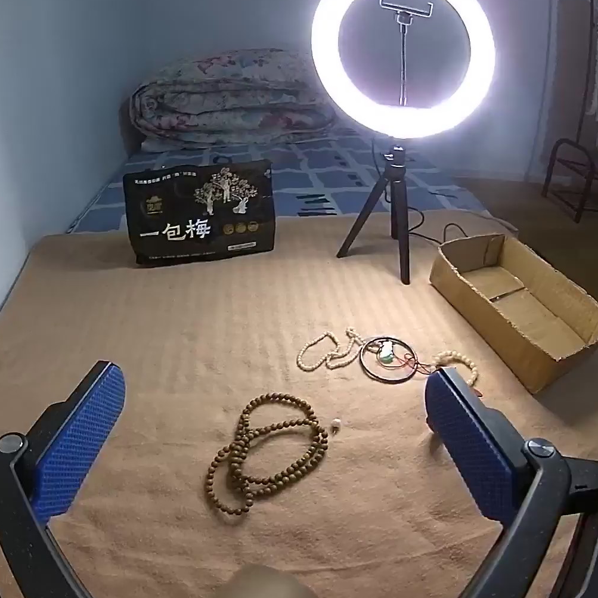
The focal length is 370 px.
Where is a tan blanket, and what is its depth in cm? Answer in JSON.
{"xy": [384, 531], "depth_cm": 23.9}
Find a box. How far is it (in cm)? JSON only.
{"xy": [533, 315], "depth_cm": 44.1}
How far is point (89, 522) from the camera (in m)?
0.239
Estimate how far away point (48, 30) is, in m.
0.576
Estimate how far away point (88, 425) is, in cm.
8.5
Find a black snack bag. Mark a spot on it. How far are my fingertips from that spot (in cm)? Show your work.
Where the fingertips would meet: pixel (270, 358), depth ~ 13.1 cm
Black snack bag: pixel (215, 210), depth ~ 56.8 cm
Ahead = object depth - fingertip depth = 56.8 - 13.1 = 43.7 cm
Right of the fingertips ~ -8.7 cm
Down from the fingertips ~ -11.7 cm
Distance = sqrt(ahead**2 + right**2 + down**2) = sqrt(43.7**2 + (-8.7)**2 + (-11.7)**2) = 46.1 cm
